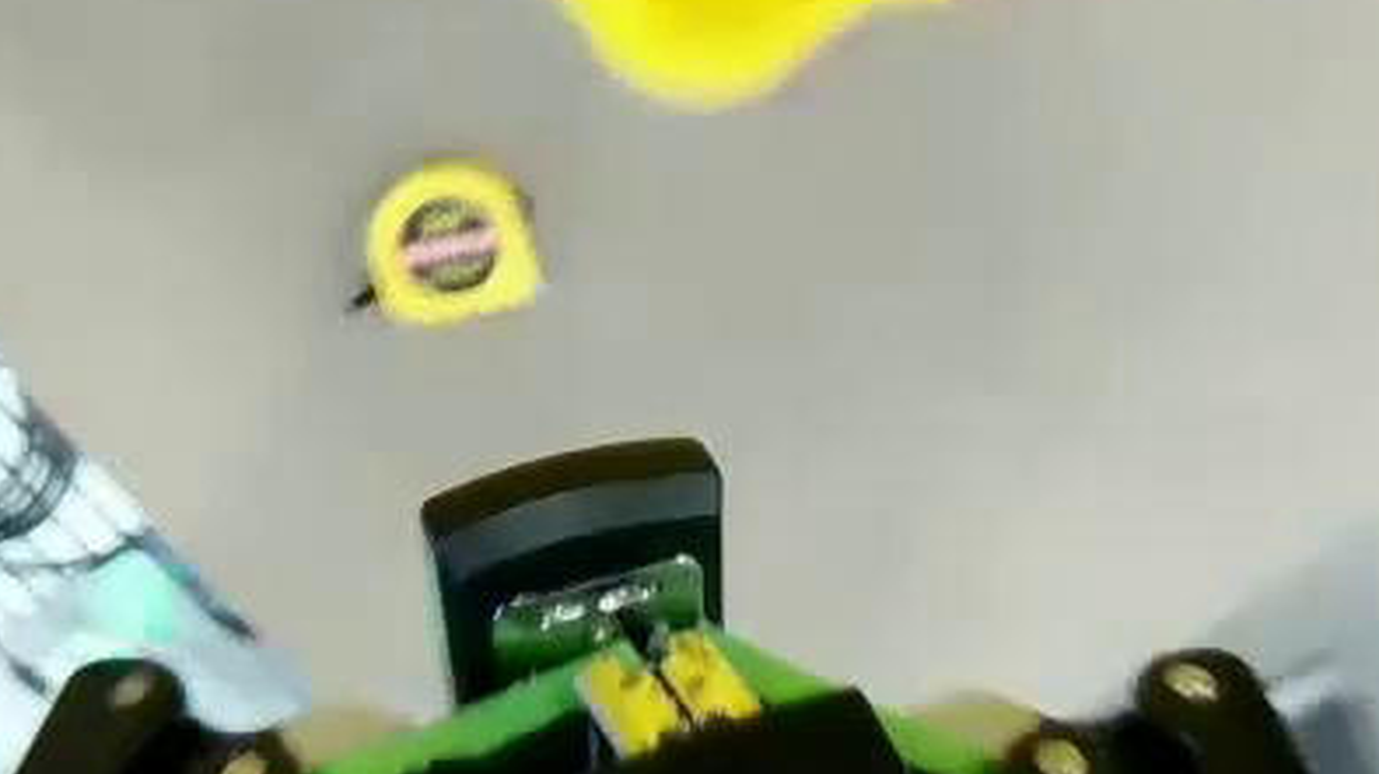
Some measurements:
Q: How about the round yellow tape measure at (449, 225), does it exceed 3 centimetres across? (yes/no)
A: yes
